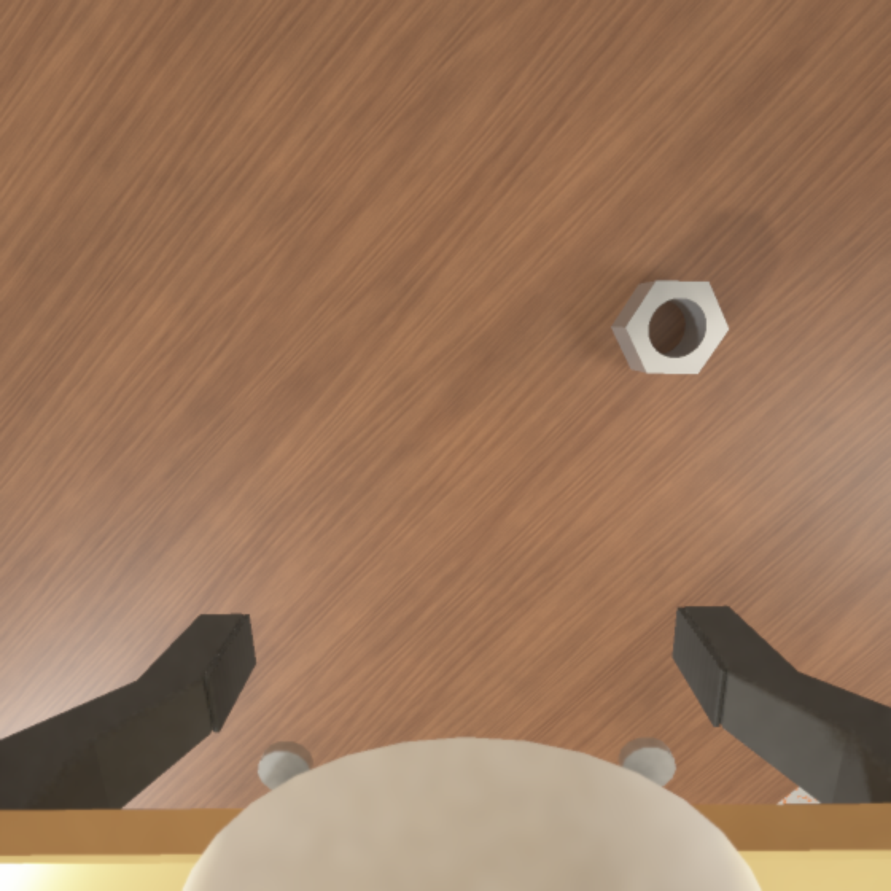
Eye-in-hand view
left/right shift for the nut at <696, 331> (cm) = right 8.8
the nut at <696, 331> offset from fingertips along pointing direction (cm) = 11.2
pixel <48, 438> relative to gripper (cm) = left 16.3, then up 1.0, then forward 11.2
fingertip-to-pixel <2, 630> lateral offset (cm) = left 19.6
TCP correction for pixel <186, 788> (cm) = left 12.6, then down 15.7
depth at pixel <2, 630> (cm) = 23.3
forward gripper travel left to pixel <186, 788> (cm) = 10.5
